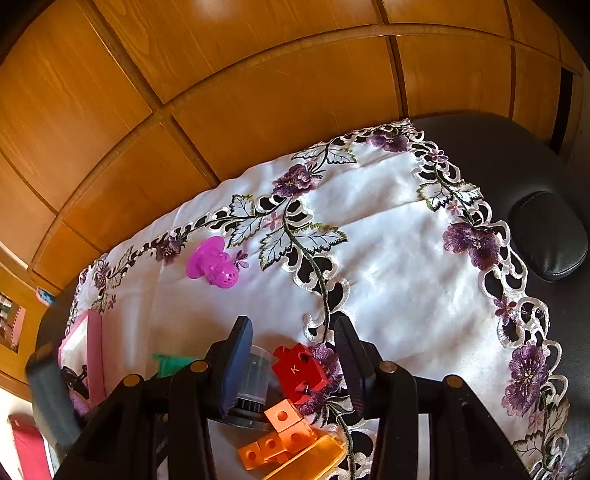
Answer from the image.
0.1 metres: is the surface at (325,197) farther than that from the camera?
yes

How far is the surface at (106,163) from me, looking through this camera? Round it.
The camera is 0.31 metres from the surface at (106,163).

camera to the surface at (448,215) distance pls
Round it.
I'd estimate 0.20 metres.

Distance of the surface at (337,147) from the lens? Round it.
Estimated at 0.31 metres.

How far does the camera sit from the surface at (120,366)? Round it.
The camera is 0.21 metres from the surface at (120,366).

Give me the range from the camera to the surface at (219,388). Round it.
0.07 metres, roughly.

